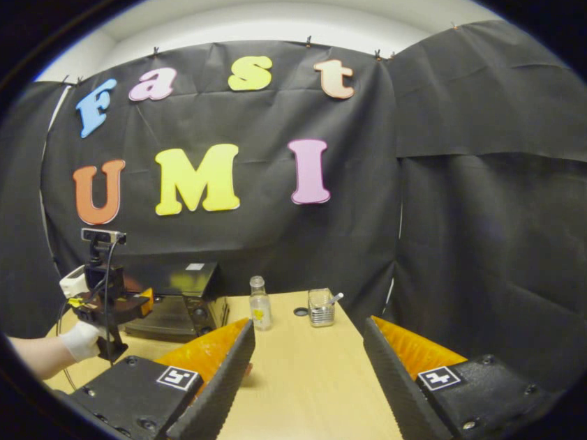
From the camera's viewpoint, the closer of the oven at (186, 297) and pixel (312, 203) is the oven at (186, 297).
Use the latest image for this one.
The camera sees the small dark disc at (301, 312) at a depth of 67.3 cm.
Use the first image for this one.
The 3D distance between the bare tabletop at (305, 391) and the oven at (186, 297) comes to 36.7 cm.
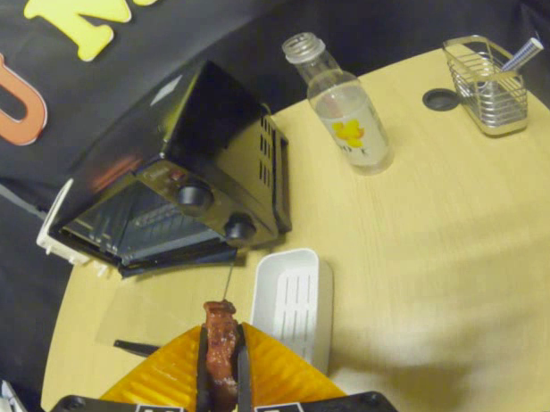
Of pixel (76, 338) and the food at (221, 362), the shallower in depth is the food at (221, 362).
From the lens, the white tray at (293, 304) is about 27.5 cm away.
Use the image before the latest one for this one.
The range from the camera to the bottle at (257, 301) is 56.9 cm.
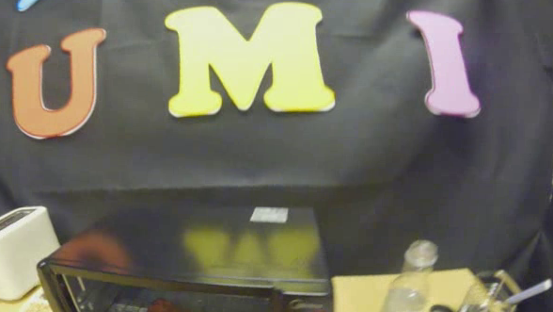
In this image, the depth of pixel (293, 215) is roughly 42.5 cm.
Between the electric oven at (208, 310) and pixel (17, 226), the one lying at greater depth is pixel (17, 226).
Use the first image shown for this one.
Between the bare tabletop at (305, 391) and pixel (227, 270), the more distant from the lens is pixel (227, 270).
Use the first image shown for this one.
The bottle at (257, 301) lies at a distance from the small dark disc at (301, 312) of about 18.6 cm.
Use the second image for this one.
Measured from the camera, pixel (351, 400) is 6.6 cm away.
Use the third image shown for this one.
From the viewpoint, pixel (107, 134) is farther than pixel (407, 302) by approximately 31.0 cm.
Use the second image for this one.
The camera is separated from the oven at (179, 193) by 24.5 cm.
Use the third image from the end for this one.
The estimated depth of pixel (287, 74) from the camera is 82.8 cm.
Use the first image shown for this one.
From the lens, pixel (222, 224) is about 86.9 cm away.
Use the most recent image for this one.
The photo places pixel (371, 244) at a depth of 66.8 cm.
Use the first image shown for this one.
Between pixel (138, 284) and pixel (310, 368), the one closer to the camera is pixel (310, 368).
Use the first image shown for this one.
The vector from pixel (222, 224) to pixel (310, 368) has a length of 67.6 cm.
